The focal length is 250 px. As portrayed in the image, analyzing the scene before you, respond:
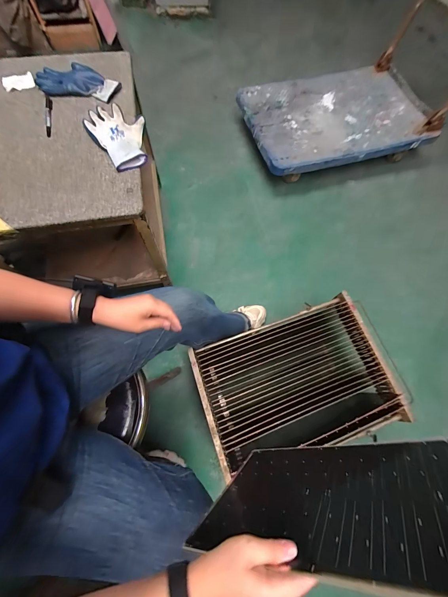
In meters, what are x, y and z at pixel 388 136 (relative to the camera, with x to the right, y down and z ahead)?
(0.805, -0.795, 1.223)

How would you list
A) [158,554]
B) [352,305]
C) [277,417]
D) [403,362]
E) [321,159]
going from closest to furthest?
[158,554] < [277,417] < [352,305] < [403,362] < [321,159]

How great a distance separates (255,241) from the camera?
1137 millimetres

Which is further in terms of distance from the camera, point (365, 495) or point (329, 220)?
point (329, 220)

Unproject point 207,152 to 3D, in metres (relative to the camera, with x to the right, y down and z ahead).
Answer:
(-0.091, -0.787, 1.349)

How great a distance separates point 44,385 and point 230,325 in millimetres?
500

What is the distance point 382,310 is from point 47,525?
117.8cm

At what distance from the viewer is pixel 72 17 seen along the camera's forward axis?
1413 mm

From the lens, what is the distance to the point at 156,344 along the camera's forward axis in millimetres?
527

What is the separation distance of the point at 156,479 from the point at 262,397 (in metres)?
0.334

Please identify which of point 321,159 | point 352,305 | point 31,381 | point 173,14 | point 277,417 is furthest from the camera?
point 173,14

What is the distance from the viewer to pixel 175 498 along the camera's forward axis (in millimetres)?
448

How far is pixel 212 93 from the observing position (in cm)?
151.0

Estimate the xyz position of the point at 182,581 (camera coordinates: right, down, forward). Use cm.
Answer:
(-4.8, 32.5, 28.7)

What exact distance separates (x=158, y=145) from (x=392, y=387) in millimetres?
1535

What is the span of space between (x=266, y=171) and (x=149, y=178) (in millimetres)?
601

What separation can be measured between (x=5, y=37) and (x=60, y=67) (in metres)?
1.286

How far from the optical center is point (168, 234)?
3.706 feet

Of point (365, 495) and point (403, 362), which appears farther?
point (403, 362)

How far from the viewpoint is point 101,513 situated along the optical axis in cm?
39.3

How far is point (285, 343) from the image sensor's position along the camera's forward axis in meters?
0.745

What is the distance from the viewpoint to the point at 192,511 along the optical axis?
1.456 feet

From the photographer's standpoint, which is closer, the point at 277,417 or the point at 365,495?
the point at 365,495
